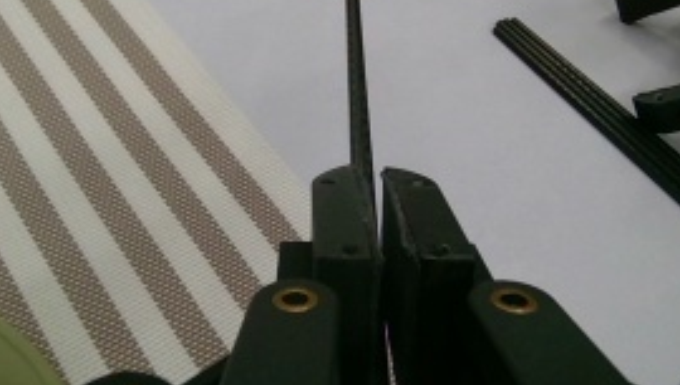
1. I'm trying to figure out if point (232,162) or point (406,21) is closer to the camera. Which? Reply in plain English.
Pretty sure it's point (232,162).
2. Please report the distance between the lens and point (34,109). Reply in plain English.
Close to 21.7 centimeters.
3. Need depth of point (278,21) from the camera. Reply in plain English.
Close to 26.9 centimeters.
